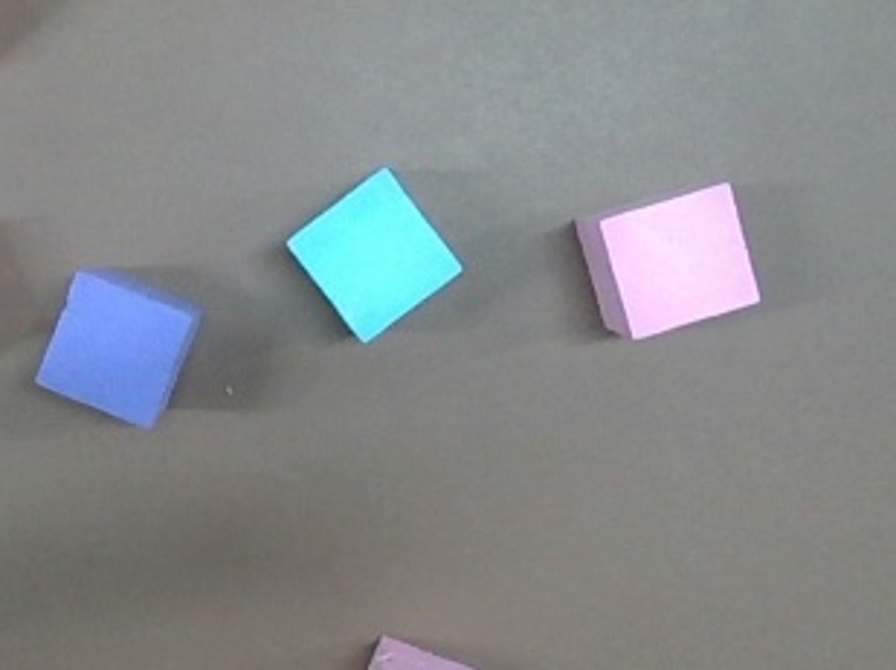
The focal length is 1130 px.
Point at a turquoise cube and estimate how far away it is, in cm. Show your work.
Pixel: (375, 253)
Endpoints: (335, 203), (413, 308)
Size in the image = sqrt((413 - 335)**2 + (308 - 203)**2) = 131 px
Real size ~ 6.1 cm
Distance = focal length * real size / size in the image = 1130 * 6.1 / 131 = 52.6 cm
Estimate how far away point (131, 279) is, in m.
0.571
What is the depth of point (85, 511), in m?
0.603
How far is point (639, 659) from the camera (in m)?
0.612
